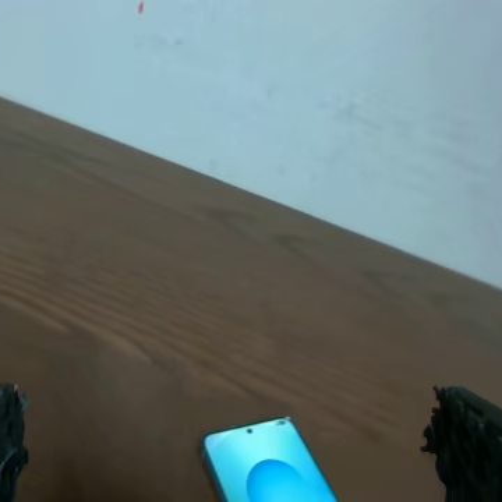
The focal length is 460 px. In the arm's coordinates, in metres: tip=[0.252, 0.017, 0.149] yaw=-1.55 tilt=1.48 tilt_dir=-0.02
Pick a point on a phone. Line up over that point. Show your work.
Phone: at (262, 467)
Spot straight below the gripper: below the picture
Offset right in the picture ≈ 0.081 m
Offset up in the picture ≈ 0.095 m
Picture right, in the arm's axes = (cos(yaw), sin(yaw)) = (cos(-1.55), sin(-1.55)) = (0.021, -1.000)
Picture up, in the arm's axes = (-sin(yaw), cos(yaw)) = (1.000, 0.021)
Move = offset right × picture right + offset up × picture up = 0.081 × (0.021, -1.000) + 0.095 × (1.000, 0.021) = (0.097, -0.079) m
Goal = tip + move = (0.252, 0.017) + (0.097, -0.079) = (0.349, -0.062) m
Length of the move = √(0.097² + (-0.079)²) = 0.125 m
Lined up before moving (within 0.02 m)? 0.125 ≥ 0.02, so no
